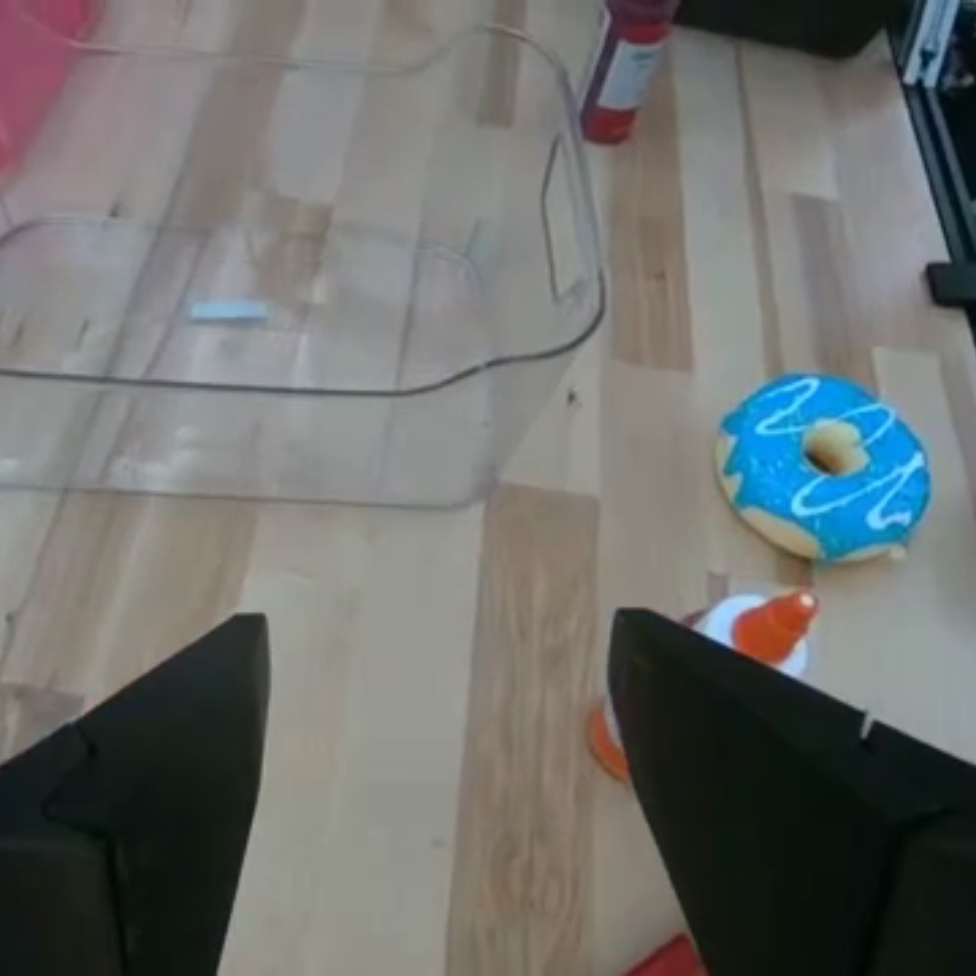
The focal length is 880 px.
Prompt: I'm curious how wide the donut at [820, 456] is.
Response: 3.2 in wide.

